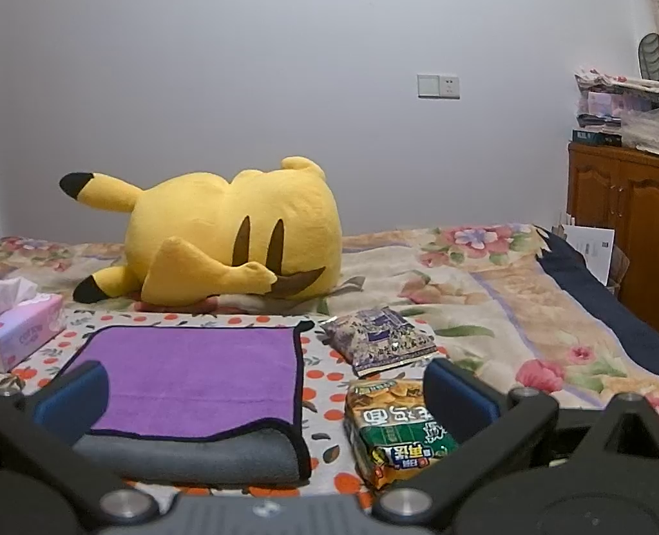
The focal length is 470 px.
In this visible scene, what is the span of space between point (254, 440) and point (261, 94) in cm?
157.0

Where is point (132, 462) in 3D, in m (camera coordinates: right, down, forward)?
(-0.159, 0.165, 0.350)

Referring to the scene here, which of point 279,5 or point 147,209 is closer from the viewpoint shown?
point 147,209

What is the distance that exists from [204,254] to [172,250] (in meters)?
0.049

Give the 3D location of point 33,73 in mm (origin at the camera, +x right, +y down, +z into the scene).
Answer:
(-1238, -831, 1625)

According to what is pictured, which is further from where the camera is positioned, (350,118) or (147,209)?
(350,118)

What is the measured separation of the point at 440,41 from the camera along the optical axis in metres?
1.679

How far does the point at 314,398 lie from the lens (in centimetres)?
49.7

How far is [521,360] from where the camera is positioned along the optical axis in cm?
60.1

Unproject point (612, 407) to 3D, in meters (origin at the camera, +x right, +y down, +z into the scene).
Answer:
(0.057, 0.028, 0.080)

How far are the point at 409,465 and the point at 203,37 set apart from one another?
1.741 m

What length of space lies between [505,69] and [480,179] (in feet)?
1.524

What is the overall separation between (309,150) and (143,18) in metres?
0.859

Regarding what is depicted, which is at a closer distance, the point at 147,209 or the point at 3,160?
the point at 147,209

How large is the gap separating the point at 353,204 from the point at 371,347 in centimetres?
133.2

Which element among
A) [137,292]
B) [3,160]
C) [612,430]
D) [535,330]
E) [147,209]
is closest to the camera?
[612,430]

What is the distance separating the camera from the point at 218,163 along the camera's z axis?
1.788 m

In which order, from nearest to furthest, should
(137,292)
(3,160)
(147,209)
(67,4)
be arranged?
(147,209) < (137,292) < (67,4) < (3,160)

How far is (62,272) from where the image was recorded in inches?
36.78

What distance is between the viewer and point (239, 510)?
55 millimetres

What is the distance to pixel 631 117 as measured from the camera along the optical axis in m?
1.415

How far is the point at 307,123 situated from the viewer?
1758mm

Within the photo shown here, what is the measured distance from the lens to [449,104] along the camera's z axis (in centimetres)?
175.2
